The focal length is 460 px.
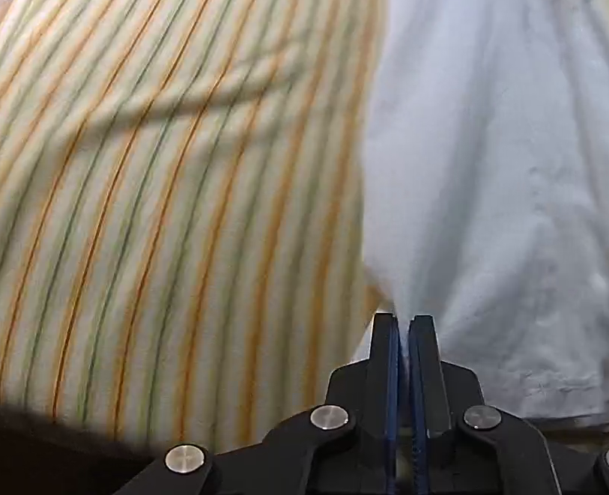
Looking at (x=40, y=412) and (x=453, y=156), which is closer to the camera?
(x=40, y=412)

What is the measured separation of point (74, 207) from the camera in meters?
0.12

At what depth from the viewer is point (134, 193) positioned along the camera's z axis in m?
0.13

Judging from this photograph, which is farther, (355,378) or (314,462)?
(355,378)

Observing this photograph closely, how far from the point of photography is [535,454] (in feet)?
0.21

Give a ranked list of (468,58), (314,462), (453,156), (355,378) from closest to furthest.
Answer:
1. (314,462)
2. (355,378)
3. (453,156)
4. (468,58)

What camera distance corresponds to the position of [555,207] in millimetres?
196

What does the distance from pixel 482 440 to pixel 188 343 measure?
8.4cm

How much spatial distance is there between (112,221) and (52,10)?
8.9 centimetres

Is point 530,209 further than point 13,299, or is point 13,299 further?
point 530,209

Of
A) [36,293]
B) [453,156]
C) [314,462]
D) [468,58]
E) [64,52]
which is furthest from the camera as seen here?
[468,58]

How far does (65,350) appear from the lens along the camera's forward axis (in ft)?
0.37

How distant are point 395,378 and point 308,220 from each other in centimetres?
7.1

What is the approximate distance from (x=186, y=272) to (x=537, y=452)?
0.335ft

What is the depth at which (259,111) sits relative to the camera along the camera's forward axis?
0.16 meters

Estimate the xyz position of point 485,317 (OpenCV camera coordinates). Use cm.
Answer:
(6.5, 2.7, 15.8)

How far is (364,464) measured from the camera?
7.2cm

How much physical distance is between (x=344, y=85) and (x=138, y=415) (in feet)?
0.46

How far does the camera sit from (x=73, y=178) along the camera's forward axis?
0.13 metres

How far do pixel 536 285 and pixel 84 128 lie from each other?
7.06 inches

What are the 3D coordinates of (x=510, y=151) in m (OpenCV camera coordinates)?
(0.096, -0.045, 0.198)

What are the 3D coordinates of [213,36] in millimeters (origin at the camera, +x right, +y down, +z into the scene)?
(-37, -78, 160)

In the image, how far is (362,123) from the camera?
0.17 m
